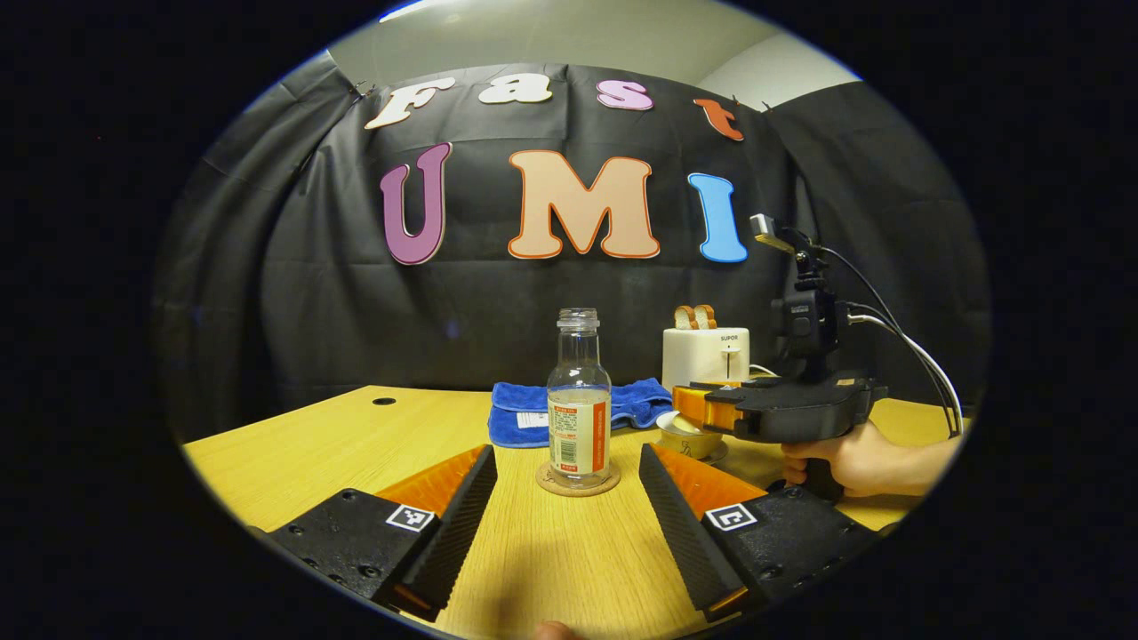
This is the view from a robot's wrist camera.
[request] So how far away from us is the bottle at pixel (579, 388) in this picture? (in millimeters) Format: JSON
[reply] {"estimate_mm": 254}
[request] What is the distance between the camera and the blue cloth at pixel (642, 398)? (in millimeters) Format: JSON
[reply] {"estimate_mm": 463}
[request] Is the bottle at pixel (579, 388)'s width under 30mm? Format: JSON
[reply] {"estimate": false}
